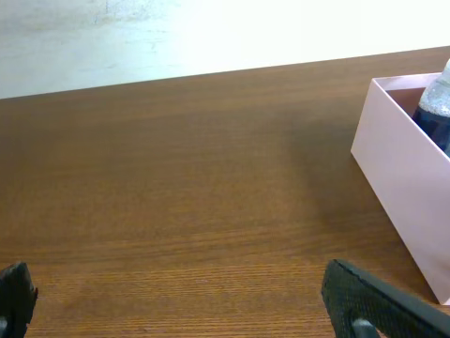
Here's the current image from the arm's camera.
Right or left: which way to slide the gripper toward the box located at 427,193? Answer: right
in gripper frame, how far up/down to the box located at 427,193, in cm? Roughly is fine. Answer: 4 cm down.
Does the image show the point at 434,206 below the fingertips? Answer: No.
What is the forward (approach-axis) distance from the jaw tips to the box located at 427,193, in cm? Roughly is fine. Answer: Approximately 13 cm.
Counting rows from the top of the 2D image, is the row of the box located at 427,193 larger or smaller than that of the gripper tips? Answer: Smaller.
